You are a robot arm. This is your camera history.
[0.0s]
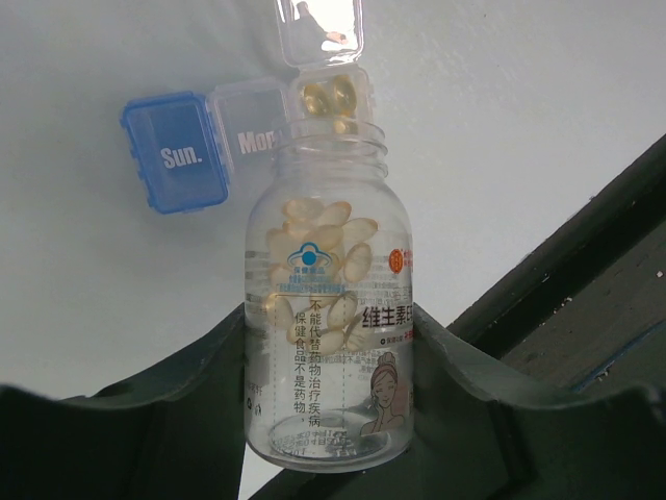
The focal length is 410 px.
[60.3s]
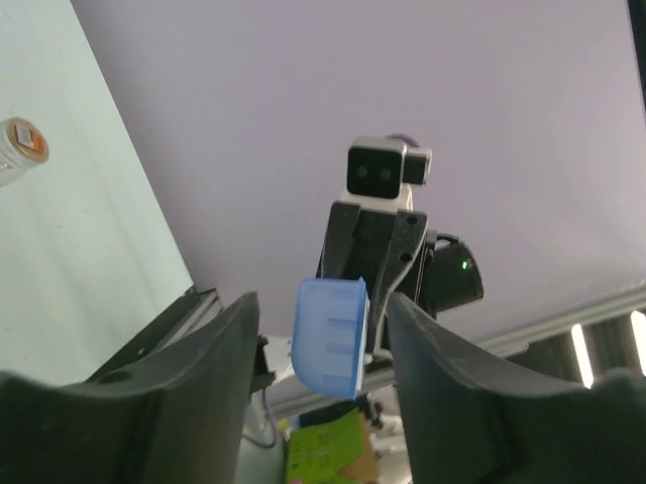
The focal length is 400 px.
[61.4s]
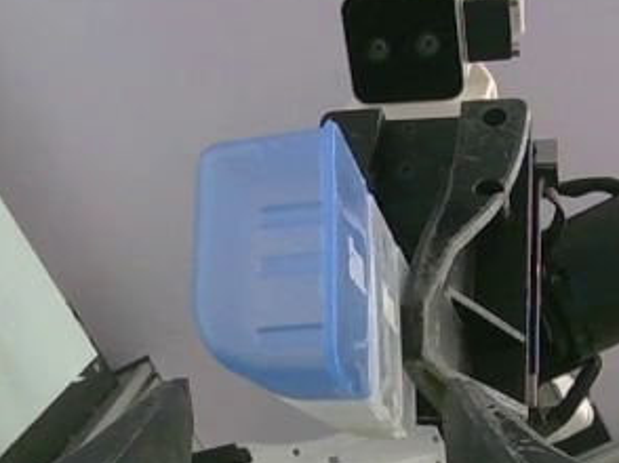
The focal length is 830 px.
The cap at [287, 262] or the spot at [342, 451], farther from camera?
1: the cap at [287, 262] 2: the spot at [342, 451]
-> 2
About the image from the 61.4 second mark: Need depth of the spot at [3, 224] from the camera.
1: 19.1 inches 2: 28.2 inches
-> 2
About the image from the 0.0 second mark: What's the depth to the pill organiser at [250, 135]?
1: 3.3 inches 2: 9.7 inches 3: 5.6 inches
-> 3
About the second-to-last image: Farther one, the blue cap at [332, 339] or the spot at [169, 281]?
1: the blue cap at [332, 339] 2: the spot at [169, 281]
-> 2
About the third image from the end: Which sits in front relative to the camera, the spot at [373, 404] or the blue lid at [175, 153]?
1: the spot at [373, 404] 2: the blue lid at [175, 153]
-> 1
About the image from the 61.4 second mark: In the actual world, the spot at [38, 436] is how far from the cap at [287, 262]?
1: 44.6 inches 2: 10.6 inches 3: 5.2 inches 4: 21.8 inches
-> 4
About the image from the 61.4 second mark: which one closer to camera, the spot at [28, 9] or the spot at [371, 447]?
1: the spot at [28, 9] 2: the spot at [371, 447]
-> 2
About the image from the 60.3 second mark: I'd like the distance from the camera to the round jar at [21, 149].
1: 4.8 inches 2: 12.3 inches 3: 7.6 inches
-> 2
